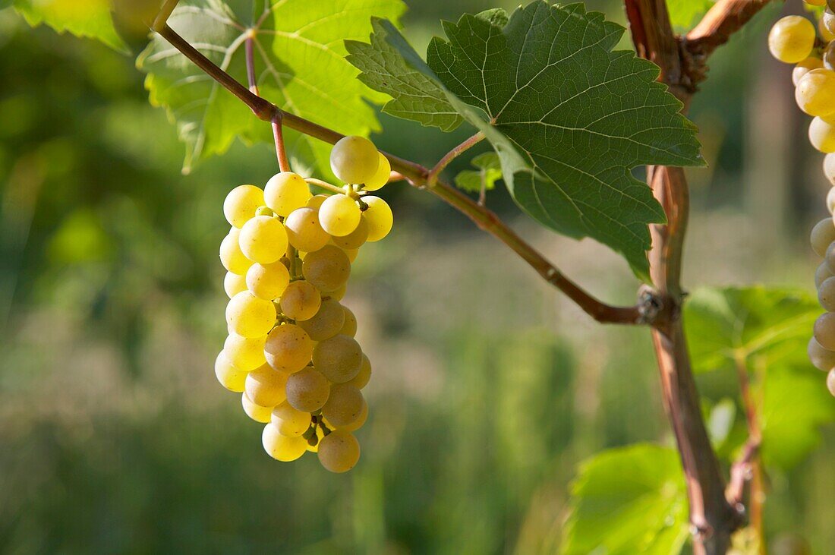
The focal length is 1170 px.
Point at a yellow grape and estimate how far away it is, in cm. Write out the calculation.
Position in the image: (338, 358)
Opposite edges: (313, 354), (361, 362)
Size in the image = √((361 - 313)² + (362 - 354)²) = 49 px
True size ≈ 1.5 cm
Distance from the camera = focal length × true size / size in the image = 1170 × 1.5 / 49 = 35.8 cm
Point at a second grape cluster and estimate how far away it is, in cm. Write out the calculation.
Position in the image: (302, 304)
Opposite edges: (290, 460), (335, 144)
Size in the image = √((335 - 290)² + (460 - 144)²) = 319 px
True size ≈ 9.8 cm
Distance from the camera = focal length × true size / size in the image = 1170 × 9.8 / 319 = 35.9 cm
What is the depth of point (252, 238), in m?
0.34
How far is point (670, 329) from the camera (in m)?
0.44
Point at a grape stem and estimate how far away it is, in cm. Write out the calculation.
Position in the image: (439, 191)
Opposite edges: (159, 33), (665, 320)
Size in the image = √((665 - 159)² + (320 - 33)²) = 582 px
True size ≈ 19.8 cm
Distance from the camera = focal length × true size / size in the image = 1170 × 19.8 / 582 = 39.8 cm
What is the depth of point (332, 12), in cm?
45.2
